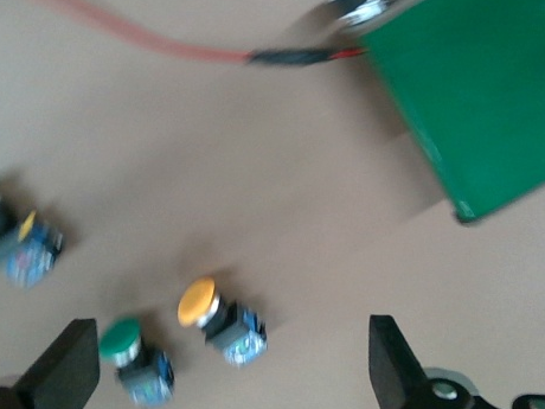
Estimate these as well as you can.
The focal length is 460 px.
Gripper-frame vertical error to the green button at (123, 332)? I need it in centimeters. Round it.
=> The gripper's vertical error to the green button at (123, 332), expressed in its own frame, is 11 centimeters down.
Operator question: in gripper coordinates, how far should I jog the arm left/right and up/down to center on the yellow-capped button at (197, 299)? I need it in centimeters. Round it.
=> It's 5 centimeters left and 8 centimeters down in the gripper's frame.
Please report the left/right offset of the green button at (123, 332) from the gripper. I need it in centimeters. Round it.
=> Should be 11 centimeters left.
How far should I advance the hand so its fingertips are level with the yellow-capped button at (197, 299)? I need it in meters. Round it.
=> Estimated 0.20 meters.
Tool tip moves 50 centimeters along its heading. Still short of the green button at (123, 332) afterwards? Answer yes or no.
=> no
